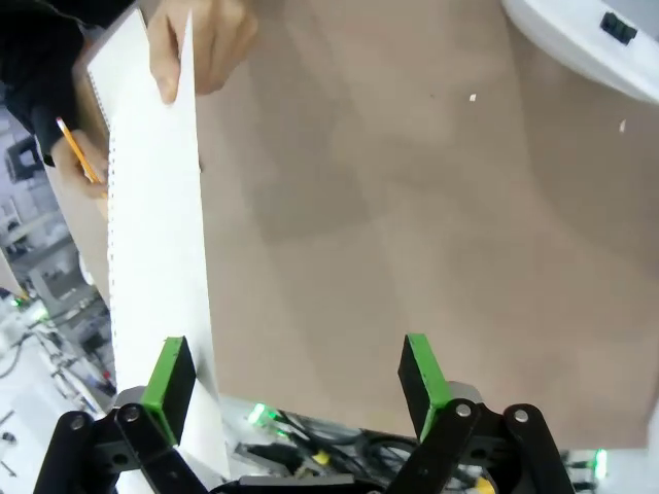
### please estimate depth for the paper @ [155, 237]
190 mm

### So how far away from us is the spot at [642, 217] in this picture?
202 mm

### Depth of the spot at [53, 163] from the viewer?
432 mm

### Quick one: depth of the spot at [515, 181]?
243 mm

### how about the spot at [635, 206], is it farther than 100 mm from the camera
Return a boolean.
True

